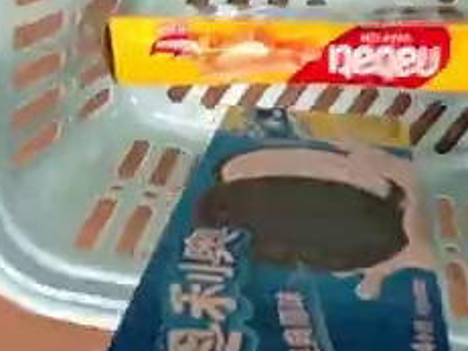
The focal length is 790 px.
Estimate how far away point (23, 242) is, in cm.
36.2
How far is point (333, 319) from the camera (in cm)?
14.0
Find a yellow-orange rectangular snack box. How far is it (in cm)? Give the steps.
Pixel: (434, 53)
Edge pixels: (305, 82), (307, 19)
Span in pixels = √((307 − 305)² + (82 − 19)²) = 63 px
Physical span ≈ 3.1 cm
Distance = focal length × physical span / span in pixels = 790 × 3.1 / 63 = 38.9 cm
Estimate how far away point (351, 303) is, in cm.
14.6
